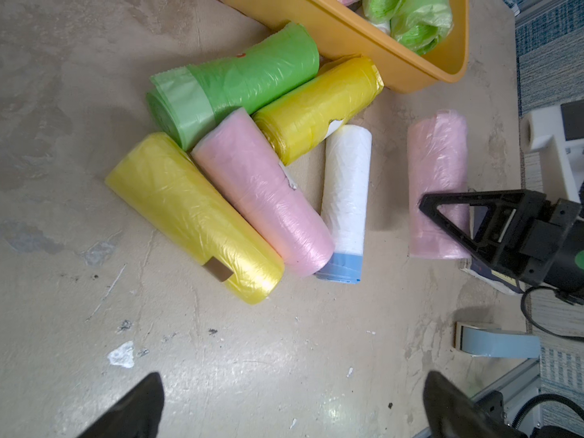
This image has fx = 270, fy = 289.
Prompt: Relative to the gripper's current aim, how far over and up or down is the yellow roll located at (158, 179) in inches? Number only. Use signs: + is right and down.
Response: -3.3, -1.6

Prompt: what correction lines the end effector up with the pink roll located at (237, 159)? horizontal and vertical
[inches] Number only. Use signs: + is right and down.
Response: -1.6, -1.8

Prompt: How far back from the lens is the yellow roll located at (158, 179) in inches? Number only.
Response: 6.5

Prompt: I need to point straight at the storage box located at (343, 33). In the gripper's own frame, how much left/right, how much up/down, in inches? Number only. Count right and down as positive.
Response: 1.7, -5.0

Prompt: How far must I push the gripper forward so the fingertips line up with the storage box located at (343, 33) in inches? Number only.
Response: 8.6

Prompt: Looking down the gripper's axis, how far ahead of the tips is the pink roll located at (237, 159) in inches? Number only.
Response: 5.0

